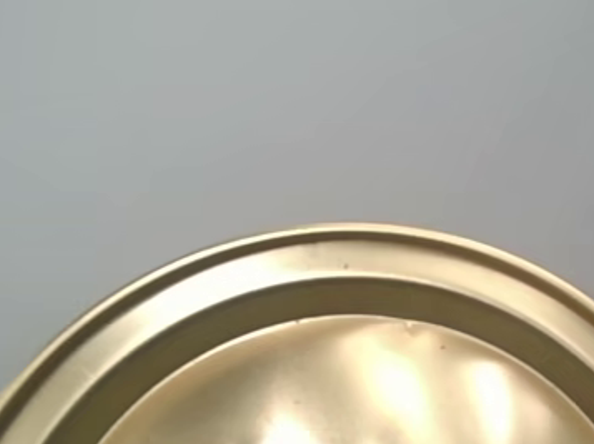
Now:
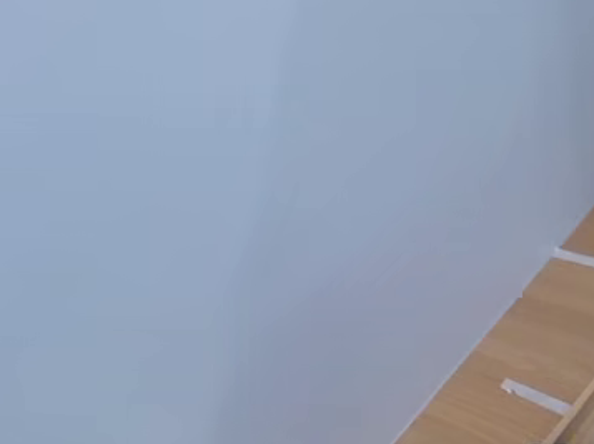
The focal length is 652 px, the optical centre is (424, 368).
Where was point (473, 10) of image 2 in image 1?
out of view
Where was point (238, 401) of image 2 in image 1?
out of view
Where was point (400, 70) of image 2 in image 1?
out of view
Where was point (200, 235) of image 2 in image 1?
hidden
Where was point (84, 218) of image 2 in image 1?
hidden
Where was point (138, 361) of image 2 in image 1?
out of view
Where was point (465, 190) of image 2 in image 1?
out of view
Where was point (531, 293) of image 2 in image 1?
out of view
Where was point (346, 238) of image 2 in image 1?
out of view
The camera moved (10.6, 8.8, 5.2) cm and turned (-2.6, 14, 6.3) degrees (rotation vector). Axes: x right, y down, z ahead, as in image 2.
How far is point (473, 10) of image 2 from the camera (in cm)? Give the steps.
In image 1: out of view, so can't triangulate
Depth ≈ 52.4 cm
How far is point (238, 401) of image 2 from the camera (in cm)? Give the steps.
In image 1: out of view, so can't triangulate
Depth ≈ 50.1 cm
